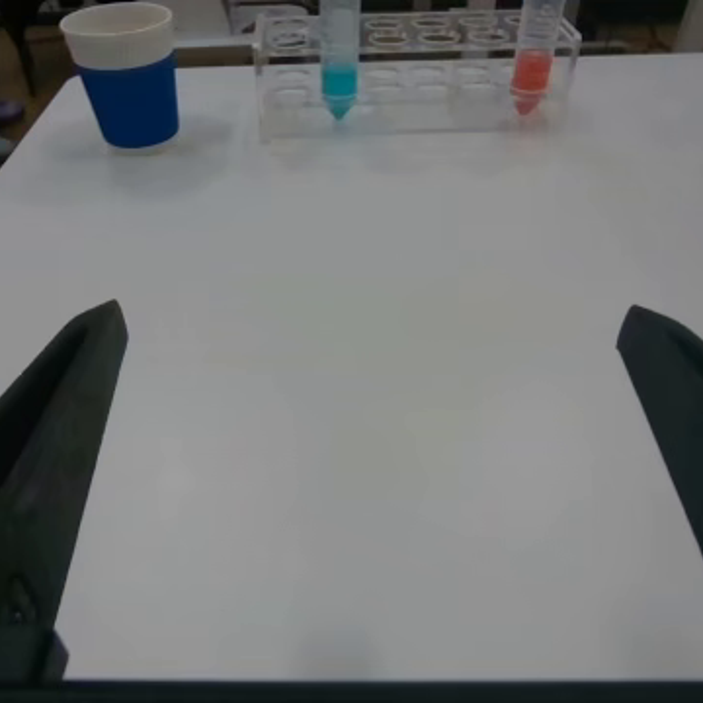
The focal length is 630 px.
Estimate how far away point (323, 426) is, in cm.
28.8
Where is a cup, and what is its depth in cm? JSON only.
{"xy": [120, 36], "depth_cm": 41.2}
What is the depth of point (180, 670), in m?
0.213
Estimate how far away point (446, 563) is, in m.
0.239
